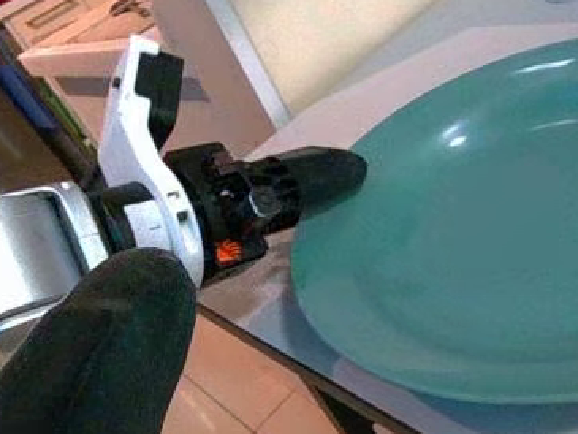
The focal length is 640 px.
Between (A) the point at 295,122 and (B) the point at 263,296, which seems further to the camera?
(A) the point at 295,122

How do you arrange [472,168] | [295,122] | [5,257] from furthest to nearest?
1. [295,122]
2. [472,168]
3. [5,257]

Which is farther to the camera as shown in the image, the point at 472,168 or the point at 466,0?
the point at 466,0

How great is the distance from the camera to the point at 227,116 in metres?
0.591

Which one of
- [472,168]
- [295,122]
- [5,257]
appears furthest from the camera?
[295,122]

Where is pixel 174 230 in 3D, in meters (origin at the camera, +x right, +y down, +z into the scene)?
(-0.045, 0.005, 0.265)

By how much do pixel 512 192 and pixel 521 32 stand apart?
0.208 m

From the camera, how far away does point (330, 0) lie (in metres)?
0.538

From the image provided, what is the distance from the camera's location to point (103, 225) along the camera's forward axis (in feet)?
0.866

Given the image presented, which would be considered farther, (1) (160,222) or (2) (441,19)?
(2) (441,19)

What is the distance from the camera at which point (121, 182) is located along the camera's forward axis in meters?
0.293

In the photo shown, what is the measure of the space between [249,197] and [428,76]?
0.787 feet

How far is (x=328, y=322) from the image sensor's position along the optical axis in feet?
0.837

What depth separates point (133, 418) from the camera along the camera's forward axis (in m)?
0.077

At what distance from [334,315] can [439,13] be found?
387 millimetres

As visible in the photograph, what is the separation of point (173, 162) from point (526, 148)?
0.551 ft

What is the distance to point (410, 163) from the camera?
0.331m

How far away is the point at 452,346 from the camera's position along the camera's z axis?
0.232 m

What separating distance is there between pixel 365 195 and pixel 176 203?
9.9cm

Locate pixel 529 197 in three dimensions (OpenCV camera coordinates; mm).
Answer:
(108, -9, 279)

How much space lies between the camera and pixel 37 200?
10.26 inches

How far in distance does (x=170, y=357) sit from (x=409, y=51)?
471 millimetres

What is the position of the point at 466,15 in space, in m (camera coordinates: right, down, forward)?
(0.148, -0.168, 0.525)
